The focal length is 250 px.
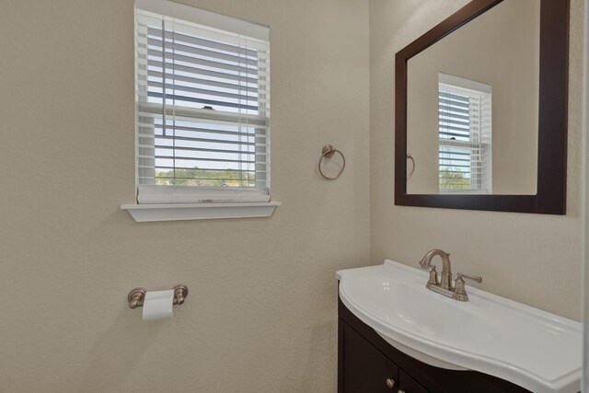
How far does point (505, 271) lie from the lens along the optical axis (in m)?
0.84

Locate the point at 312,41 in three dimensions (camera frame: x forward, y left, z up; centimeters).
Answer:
(135, -10, 83)

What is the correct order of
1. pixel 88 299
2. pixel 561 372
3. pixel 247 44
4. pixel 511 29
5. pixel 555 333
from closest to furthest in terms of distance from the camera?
1. pixel 561 372
2. pixel 555 333
3. pixel 511 29
4. pixel 88 299
5. pixel 247 44

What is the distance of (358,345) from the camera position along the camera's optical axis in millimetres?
1024

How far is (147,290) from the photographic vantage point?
106 cm

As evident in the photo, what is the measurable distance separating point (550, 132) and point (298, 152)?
36.7 inches

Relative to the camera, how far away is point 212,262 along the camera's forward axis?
116 cm

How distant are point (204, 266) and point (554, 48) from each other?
4.73ft

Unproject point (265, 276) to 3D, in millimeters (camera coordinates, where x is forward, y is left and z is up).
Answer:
(1256, 145, -402)

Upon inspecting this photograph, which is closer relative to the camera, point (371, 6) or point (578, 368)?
point (578, 368)

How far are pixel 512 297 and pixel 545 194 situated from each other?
352mm

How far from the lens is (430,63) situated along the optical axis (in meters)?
1.13

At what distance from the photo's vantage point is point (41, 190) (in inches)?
36.6

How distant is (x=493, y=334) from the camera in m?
0.70

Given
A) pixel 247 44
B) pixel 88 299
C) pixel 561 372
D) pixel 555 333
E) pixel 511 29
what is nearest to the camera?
pixel 561 372

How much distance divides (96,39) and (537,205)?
1.67 meters

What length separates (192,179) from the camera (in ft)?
3.81

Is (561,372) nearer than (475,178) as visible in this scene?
Yes

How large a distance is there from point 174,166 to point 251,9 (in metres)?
0.84

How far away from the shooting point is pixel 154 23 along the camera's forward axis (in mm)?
1099

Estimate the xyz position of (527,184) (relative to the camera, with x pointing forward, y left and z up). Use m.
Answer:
(0.78, -0.73, 0.04)

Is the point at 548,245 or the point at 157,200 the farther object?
the point at 157,200

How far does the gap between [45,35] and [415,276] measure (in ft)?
5.83
